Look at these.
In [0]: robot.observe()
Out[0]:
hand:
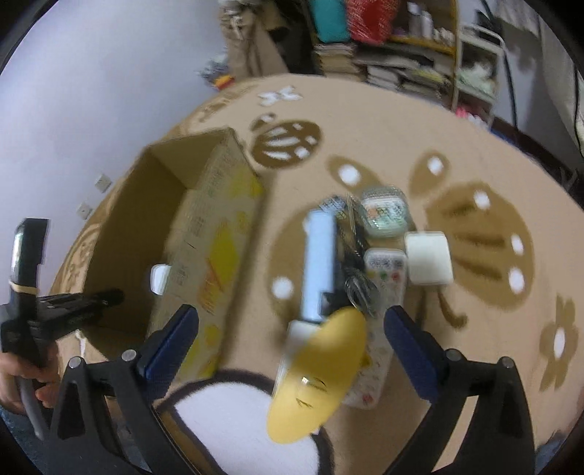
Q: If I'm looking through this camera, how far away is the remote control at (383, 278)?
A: 19.4 cm
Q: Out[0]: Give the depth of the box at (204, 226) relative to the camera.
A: 18.4 cm
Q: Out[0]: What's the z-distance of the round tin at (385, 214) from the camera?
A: 21.4 cm
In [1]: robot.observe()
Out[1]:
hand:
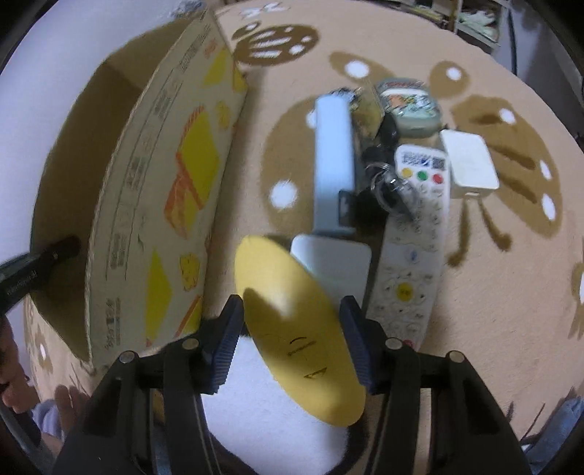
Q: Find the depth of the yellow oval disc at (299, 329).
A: 11.4 cm
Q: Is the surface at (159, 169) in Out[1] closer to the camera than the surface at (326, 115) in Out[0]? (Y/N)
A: Y
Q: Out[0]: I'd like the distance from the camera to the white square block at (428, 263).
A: 18.3 cm
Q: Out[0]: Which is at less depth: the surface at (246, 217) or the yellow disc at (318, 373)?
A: the yellow disc at (318, 373)
